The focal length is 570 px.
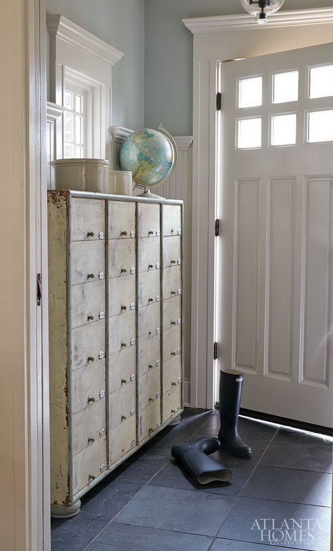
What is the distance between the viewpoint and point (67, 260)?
2.59 meters

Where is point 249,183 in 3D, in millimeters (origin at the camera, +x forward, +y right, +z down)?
(4113, 597, -663)

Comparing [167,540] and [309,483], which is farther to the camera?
[309,483]

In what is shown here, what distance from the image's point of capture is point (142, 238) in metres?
3.33

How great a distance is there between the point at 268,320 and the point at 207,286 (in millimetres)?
522

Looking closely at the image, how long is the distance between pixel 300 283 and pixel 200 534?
1.90 metres

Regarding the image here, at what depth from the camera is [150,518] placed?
2705mm

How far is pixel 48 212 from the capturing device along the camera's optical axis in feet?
8.50

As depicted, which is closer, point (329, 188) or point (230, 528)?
point (230, 528)

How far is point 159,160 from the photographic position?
12.1 feet

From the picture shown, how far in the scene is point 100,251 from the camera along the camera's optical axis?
2865 millimetres

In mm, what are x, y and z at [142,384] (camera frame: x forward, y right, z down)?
(3393, -143, 649)

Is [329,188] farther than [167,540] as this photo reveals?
Yes

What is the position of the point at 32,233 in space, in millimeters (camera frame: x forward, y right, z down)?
(1903, -447, -139)

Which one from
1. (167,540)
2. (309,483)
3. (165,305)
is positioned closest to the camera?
(167,540)

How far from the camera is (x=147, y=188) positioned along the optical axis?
3.77 metres

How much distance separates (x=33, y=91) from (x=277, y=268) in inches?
99.2

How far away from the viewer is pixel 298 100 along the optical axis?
3854 mm

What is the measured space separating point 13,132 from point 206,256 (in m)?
2.55

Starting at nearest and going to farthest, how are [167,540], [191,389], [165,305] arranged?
[167,540] → [165,305] → [191,389]

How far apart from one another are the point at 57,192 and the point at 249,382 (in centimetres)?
226

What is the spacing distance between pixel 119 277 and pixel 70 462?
3.19 feet

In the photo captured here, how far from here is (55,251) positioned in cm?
261
